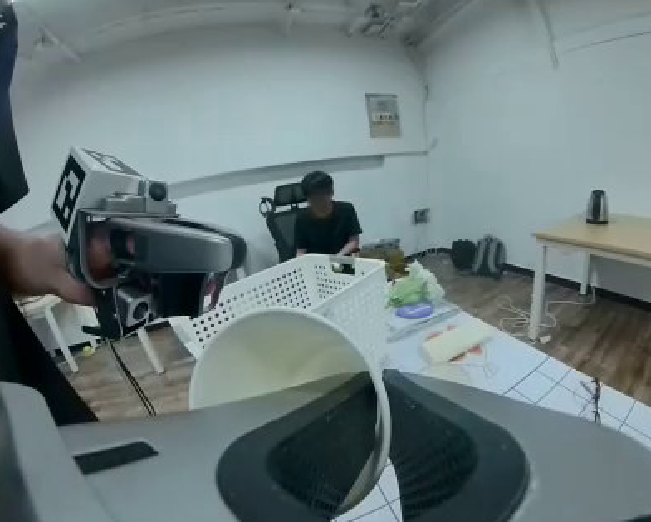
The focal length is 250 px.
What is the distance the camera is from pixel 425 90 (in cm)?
278.2

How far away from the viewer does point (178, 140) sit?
2.321 m

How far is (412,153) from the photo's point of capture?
300.1 centimetres

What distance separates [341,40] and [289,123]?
4.144ft

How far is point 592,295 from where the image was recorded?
143.6 cm

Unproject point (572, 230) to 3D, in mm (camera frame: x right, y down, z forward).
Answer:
(1448, -174, 1047)

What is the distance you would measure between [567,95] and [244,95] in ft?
10.068

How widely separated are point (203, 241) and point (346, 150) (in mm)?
2914

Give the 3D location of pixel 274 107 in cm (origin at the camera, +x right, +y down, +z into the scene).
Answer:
(-59.6, -163.0, 247.6)

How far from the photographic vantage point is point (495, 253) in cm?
229.6

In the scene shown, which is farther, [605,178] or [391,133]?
[391,133]

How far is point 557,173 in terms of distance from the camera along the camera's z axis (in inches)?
60.94

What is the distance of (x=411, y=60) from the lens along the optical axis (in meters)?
2.671

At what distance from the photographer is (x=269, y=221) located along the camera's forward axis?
2.296 meters

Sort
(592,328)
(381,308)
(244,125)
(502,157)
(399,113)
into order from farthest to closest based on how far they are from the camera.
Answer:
(399,113), (244,125), (502,157), (592,328), (381,308)

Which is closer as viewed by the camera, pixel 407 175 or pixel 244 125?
pixel 244 125

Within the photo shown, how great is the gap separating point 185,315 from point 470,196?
3.095 meters
